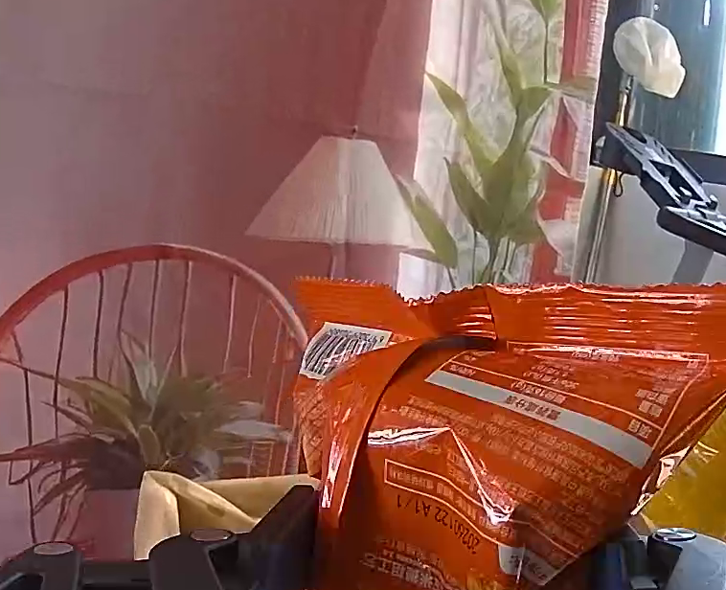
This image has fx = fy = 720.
| the surface at <528, 318> range from camera | 0.138 m. |
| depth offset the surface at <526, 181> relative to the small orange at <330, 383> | Not in frame. |
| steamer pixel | Not found. |
| depth gap the surface at <555, 233> vs the surface at <539, 557> | 0.976 m. |
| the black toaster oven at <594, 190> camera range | No black toaster oven in view. |
| the crinkly orange foil snack bag at <501, 451> z-depth | 0.115 m. |
